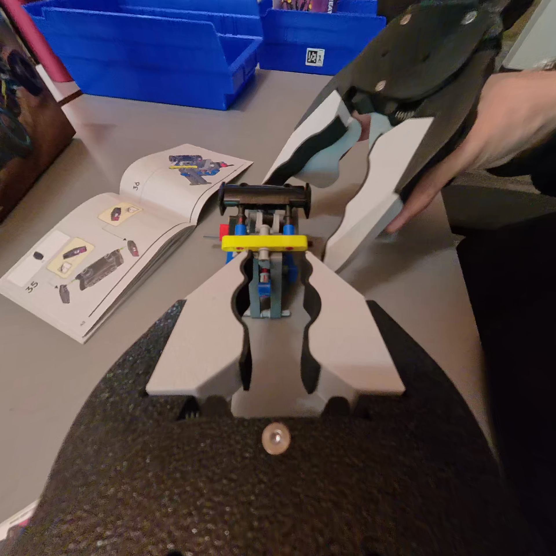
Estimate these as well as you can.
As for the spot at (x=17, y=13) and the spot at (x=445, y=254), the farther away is the spot at (x=17, y=13).
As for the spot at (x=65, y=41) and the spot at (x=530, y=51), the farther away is the spot at (x=530, y=51).
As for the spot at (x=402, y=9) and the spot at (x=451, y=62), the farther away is the spot at (x=402, y=9).
